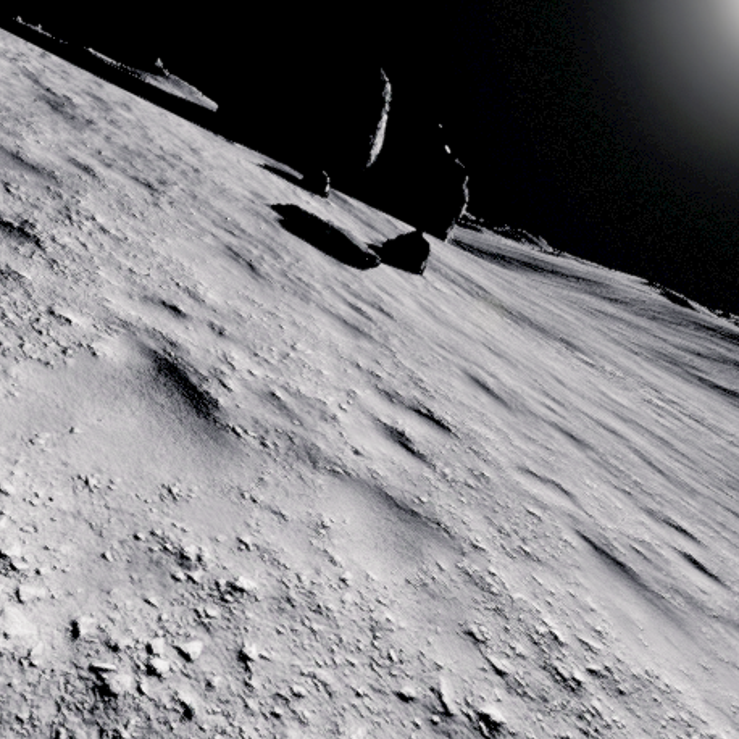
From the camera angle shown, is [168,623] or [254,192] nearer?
[168,623]

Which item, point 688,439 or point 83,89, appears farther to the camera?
point 688,439

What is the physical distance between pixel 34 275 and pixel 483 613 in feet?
12.9

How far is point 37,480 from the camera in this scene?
2.32m

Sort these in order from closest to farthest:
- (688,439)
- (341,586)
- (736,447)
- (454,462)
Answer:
(341,586) < (454,462) < (688,439) < (736,447)

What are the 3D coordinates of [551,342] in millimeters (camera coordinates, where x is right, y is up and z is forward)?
(7654, 1056, 21342)

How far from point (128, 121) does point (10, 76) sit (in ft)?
9.67

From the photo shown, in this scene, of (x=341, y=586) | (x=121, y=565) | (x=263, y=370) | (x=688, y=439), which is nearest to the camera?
(x=121, y=565)

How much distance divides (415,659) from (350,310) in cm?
624

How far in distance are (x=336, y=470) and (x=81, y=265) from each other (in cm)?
285

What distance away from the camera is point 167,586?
7.00ft

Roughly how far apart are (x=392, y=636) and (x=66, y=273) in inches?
146

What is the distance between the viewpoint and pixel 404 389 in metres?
6.12

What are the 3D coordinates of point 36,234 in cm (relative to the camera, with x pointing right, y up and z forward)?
(-282, 113, 467)

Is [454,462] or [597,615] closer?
[597,615]

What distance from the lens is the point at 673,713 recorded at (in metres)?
3.04

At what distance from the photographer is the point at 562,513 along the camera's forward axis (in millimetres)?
5193

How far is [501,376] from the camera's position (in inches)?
392

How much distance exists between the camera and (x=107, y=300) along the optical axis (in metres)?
4.21

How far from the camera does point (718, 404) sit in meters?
26.4

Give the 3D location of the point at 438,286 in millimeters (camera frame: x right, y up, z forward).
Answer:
(2429, 2817, 18028)

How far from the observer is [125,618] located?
193 centimetres

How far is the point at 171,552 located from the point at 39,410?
108cm
